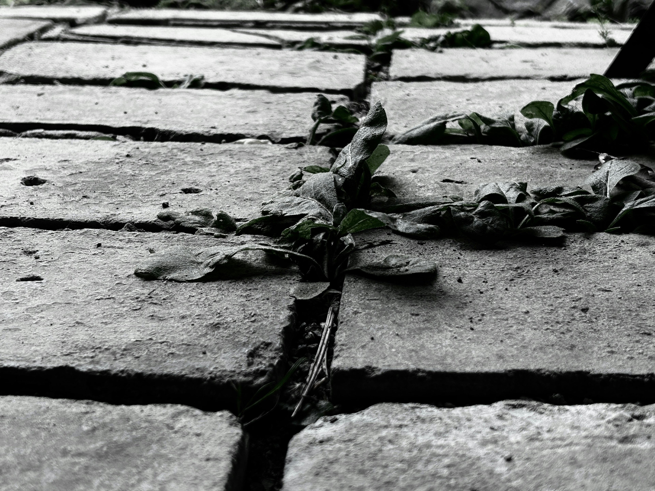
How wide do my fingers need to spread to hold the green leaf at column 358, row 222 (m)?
The green leaf at column 358, row 222 is approximately 0.009 metres in width.
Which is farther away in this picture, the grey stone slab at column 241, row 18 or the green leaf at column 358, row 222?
Between the grey stone slab at column 241, row 18 and the green leaf at column 358, row 222, the greater distance from the camera belongs to the grey stone slab.
